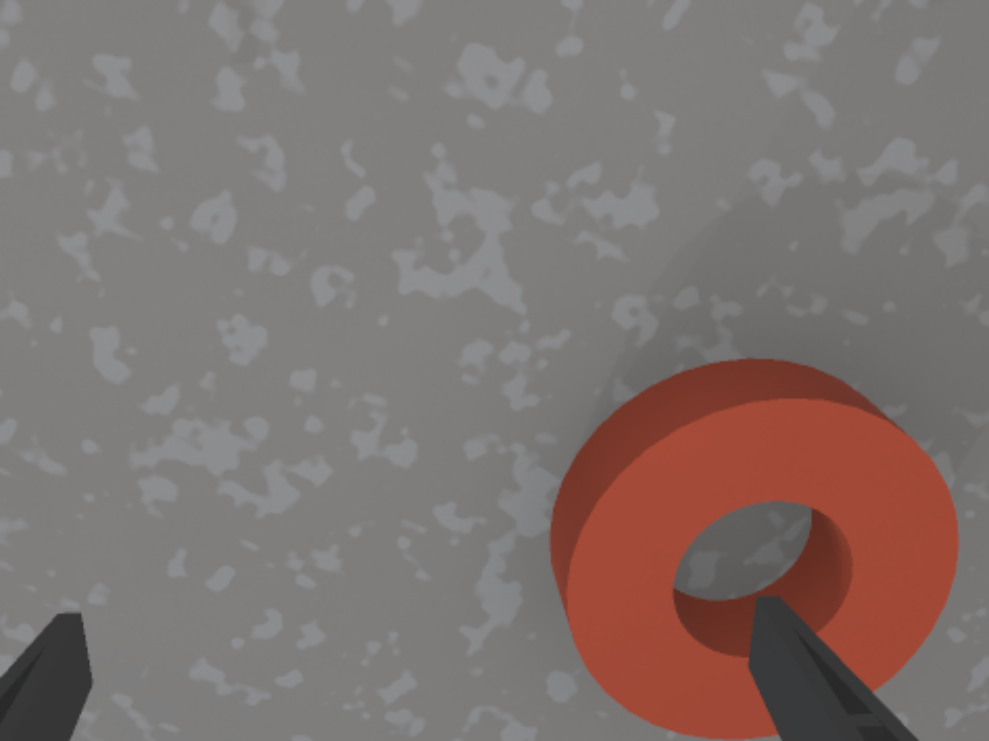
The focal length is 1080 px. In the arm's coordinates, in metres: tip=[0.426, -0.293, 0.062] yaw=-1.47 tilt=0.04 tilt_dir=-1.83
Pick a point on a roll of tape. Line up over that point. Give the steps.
Roll of tape: pixel (720, 466)
Spot straight below the gripper: (408, 488)
Error right in the picture: about 0.051 m
Error up in the picture: about 0.012 m
Picture right, in the arm's axes = (cos(yaw), sin(yaw)) = (cos(-1.47), sin(-1.47)) = (0.101, -0.995)
Picture up, in the arm's axes = (-sin(yaw), cos(yaw)) = (0.995, 0.101)
Move = error right * picture right + error up * picture up = 0.051 * (0.101, -0.995) + 0.012 * (0.995, 0.101) = (0.017, -0.050) m
Goal = tip + move = (0.426, -0.293) + (0.017, -0.050) = (0.443, -0.343) m
Length of the move = sqrt(0.017^2 + (-0.050)^2) = 0.053 m
Lined up before the move (within 0.02 m)? 0.053 >= 0.02, so no
